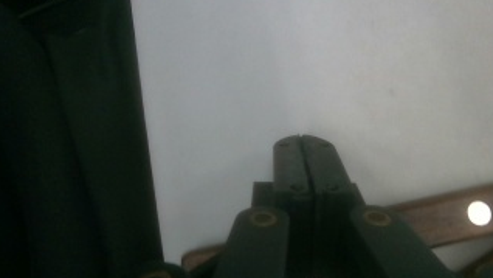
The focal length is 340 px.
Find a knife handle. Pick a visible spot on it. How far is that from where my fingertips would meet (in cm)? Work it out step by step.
Where the fingertips would meet: at (297, 159), depth ≈ 11.2 cm
Knife handle: at (436, 216), depth ≈ 9.9 cm
Ahead = object depth - fingertip depth = 9.9 - 11.2 = -1.3 cm
Right of the fingertips ≈ 4.0 cm
Down from the fingertips ≈ 1.6 cm
Total distance = √(ahead² + right² + down²) = √((-1.3)² + 4.0² + 1.6²) = 4.5 cm
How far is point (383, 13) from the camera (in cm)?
11.6
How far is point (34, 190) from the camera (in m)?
0.165
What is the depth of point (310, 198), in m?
0.073
